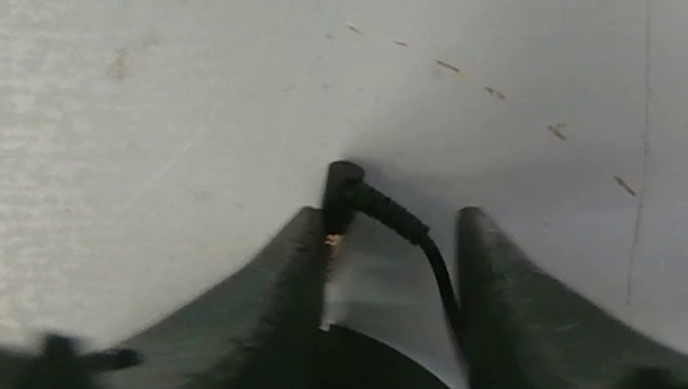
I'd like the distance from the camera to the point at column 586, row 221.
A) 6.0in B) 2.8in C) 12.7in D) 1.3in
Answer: A
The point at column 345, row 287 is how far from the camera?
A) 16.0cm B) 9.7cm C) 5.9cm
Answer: A
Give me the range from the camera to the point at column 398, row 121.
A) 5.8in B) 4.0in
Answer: A
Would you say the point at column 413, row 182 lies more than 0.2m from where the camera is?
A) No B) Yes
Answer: A
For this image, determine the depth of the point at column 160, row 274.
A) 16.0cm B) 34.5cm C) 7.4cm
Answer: A
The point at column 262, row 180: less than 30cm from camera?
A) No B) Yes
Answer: B
